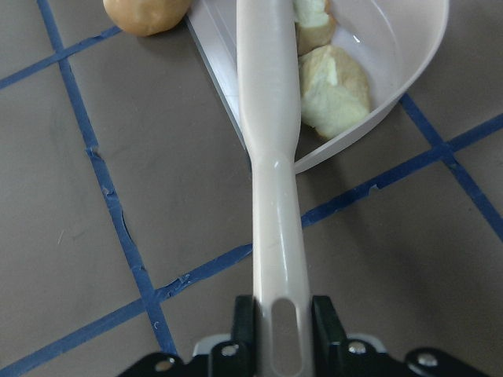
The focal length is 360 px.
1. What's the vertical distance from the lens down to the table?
25.8 cm.
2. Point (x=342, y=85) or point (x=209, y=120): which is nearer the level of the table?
Point (x=209, y=120).
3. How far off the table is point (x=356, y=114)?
2.4 cm.
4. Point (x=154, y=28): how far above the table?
1.6 cm.
